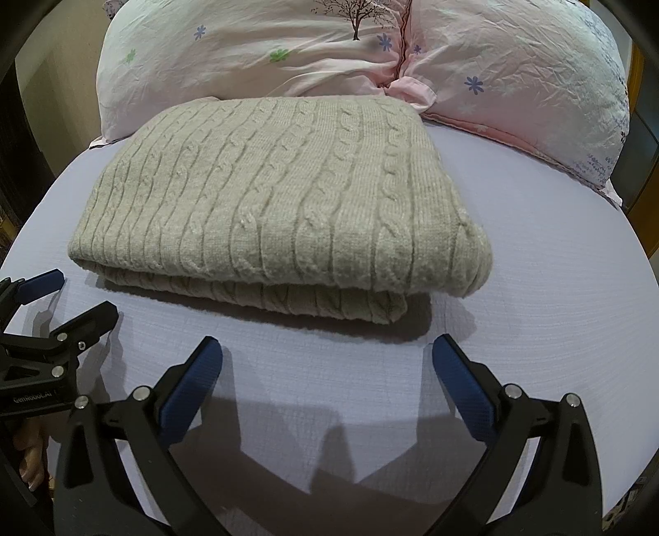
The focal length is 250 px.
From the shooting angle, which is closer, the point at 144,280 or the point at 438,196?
the point at 438,196

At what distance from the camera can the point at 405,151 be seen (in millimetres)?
112

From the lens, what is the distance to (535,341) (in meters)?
0.106

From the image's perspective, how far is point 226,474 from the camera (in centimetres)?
7.7

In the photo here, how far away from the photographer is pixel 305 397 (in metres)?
0.100

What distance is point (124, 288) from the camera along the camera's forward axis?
0.426 ft

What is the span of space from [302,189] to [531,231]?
189 mm

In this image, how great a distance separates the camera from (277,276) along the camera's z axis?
95 mm

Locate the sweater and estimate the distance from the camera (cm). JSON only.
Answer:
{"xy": [280, 206], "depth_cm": 9.4}

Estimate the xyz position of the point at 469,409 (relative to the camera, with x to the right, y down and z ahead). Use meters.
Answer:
(0.051, 0.048, 0.068)

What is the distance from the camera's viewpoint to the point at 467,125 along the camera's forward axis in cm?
25.2

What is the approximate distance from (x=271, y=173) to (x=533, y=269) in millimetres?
180

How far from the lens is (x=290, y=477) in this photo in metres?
0.078

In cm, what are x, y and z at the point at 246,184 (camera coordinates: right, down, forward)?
(-3.5, -4.0, 10.7)

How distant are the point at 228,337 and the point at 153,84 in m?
0.354

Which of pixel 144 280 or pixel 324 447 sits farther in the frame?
pixel 144 280

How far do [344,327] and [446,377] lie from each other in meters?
0.053

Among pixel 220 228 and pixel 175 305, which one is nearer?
pixel 220 228
